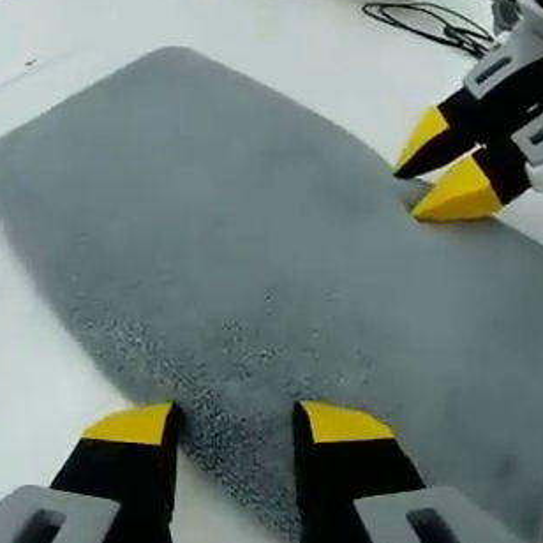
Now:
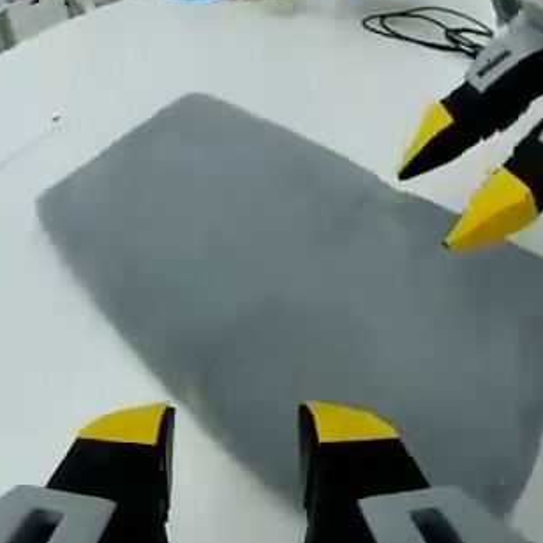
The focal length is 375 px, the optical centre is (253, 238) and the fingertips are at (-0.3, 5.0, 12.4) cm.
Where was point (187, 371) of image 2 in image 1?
[160, 353]
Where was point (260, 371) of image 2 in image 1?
[249, 356]
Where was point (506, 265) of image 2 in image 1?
[520, 262]
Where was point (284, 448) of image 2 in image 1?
[277, 447]
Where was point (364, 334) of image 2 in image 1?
[370, 320]
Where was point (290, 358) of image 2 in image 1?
[285, 343]
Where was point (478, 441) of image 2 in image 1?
[504, 449]
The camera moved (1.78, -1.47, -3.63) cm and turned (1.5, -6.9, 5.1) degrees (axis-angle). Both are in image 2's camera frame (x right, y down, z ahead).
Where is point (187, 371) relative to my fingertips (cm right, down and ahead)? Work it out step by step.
In image 1: (160, 353)
Lens distortion: small
Corrected for the turn = (160, 353) rotated by (-1.5, 6.9, -5.1) degrees = (217, 367)
Disparity in x = 217 - 187 = 30 px
Pixels from centre = 217 - 253 = -36 px
Depth = (focal length * move right - pixels from centre * move ahead) / disparity = (375 * 1.78 - (-36) * (-3.63)) / 30 = (667.5 - 130.68) / 30 = 536.82 / 30 = 17.9 cm
Right of the camera ≈ -3.3 cm
Down from the camera ≈ 6.7 cm
From the fingertips = (right, down, depth) - fingertips = (-3.3, 6.7, 17.9) - (-0.3, 5.0, 12.4) = (-3.0, 1.7, 5.5) cm
Between the fingers? no
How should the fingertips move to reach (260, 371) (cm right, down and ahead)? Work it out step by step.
In image 1: (249, 356)
Lens distortion: small
Corrected for the turn = (249, 356) rotated by (-1.5, 6.9, -5.1) degrees = (306, 366)
Disparity in x = 306 - 260 = 46 px
Pixels from centre = 306 - 253 = 53 px
Depth = (focal length * move right - pixels from centre * move ahead) / disparity = (375 * 1.78 - 53 * (-3.63)) / 46 = (667.5 - (-192.39)) / 46 = 859.89 / 46 = 18.7 cm
Right of the camera ≈ 0.3 cm
Down from the camera ≈ 6.9 cm
From the fingertips = (right, down, depth) - fingertips = (0.3, 6.9, 18.7) - (-0.3, 5.0, 12.4) = (0.6, 1.9, 6.3) cm
Between the fingers? no
